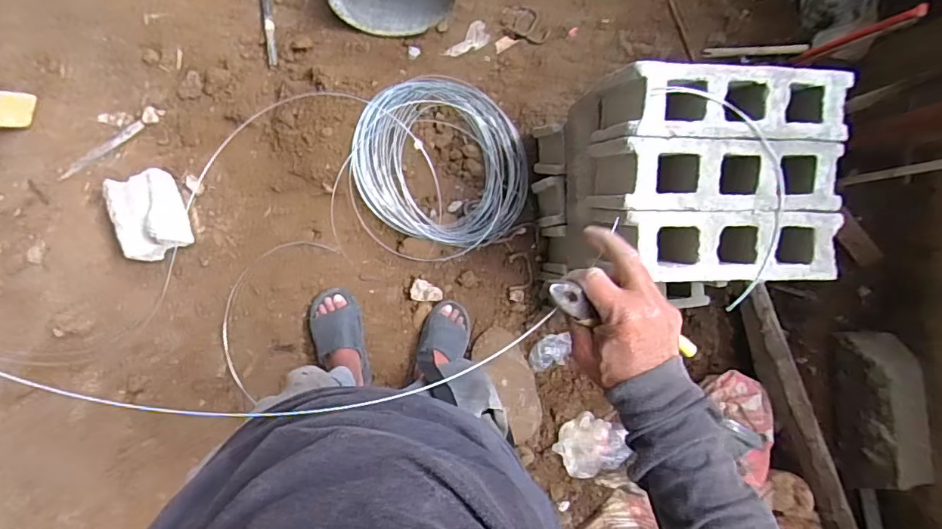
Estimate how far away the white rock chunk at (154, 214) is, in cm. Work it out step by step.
Opposite edges: (135, 175), (163, 259)
Actual size: about 21.3 cm
Apparent size = sqrt((163 - 135)^2 + (259 - 175)^2) = 89 px
Focal length: about 530 px
Distance = focal length * actual size / apparent size = 530 * 21.3 / 89 = 126.8 cm
